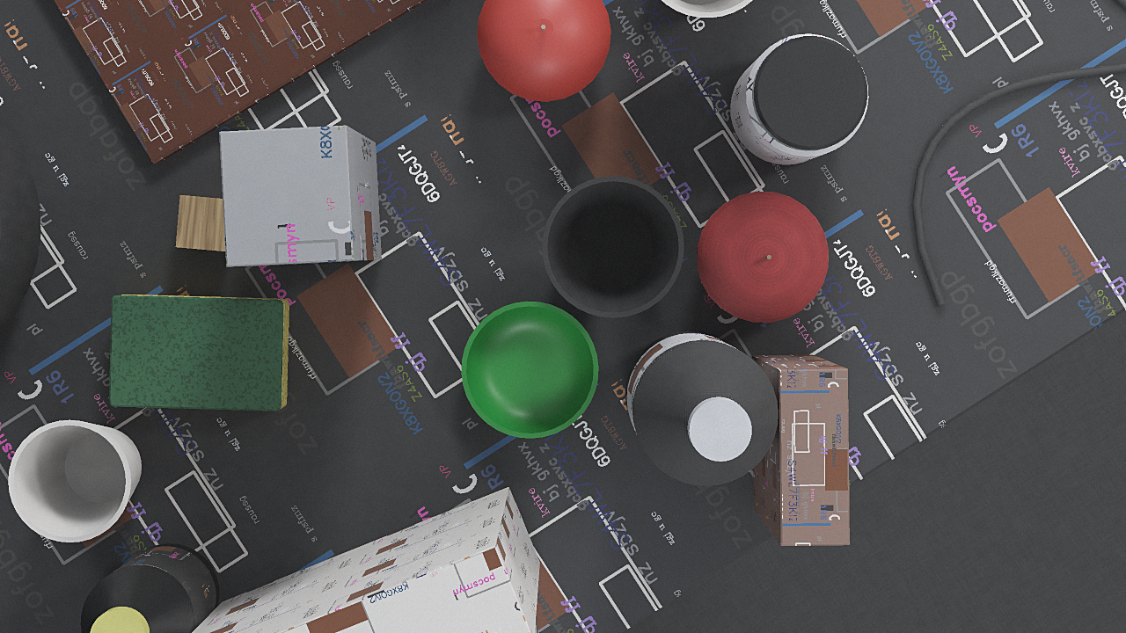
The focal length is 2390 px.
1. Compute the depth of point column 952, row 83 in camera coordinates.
Approx. 1.44 meters.
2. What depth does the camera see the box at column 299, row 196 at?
Approx. 1.25 meters.
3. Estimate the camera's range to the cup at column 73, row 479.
Approx. 1.45 meters.
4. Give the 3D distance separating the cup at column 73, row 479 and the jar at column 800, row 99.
Approx. 0.50 meters.
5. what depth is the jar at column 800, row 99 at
Approx. 1.29 meters.
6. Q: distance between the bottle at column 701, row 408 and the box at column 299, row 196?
Approx. 0.25 meters.
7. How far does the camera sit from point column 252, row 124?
Approx. 1.44 meters.
